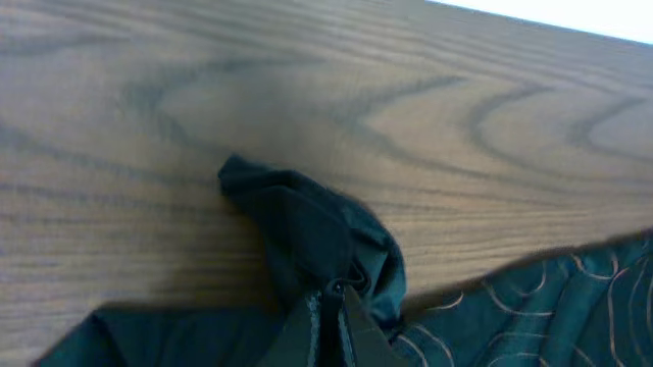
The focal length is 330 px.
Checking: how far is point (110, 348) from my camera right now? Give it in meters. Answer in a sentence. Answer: Point (110, 348) sits 0.138 meters from the camera.
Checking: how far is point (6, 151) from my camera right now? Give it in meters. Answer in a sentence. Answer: Point (6, 151) sits 0.146 meters from the camera.
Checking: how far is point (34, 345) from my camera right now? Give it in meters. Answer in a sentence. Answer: Point (34, 345) sits 0.133 meters from the camera.
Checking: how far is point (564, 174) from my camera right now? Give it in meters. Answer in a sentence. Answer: Point (564, 174) sits 0.250 meters from the camera.
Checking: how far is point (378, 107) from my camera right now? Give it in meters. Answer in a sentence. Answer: Point (378, 107) sits 0.213 meters from the camera.
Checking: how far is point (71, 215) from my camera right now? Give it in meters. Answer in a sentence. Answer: Point (71, 215) sits 0.148 meters from the camera.
